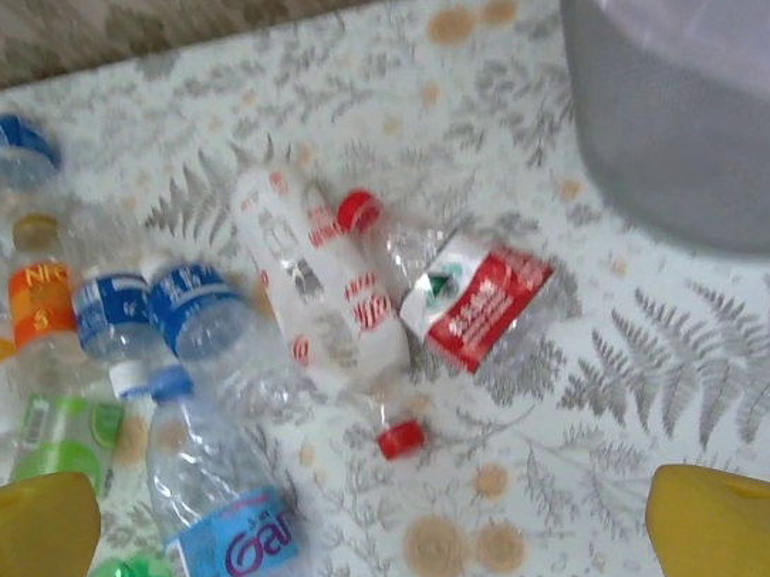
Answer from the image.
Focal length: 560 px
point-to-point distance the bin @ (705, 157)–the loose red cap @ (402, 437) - 22.7 centimeters
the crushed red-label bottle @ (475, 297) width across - 6.2 centimeters
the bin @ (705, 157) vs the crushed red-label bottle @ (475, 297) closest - the bin
